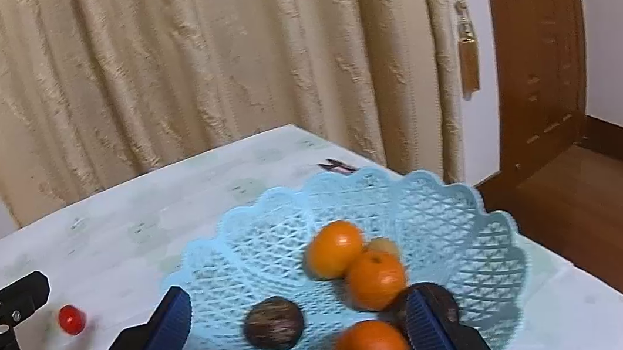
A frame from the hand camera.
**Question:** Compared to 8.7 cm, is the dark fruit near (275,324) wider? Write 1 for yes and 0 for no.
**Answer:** 0

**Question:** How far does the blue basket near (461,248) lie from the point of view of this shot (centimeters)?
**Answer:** 22.0 cm

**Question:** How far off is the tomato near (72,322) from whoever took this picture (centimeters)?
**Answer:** 26.1 cm

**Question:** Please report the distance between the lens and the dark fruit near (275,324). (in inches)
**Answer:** 8.1 in

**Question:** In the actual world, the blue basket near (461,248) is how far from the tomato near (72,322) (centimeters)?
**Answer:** 31.8 cm

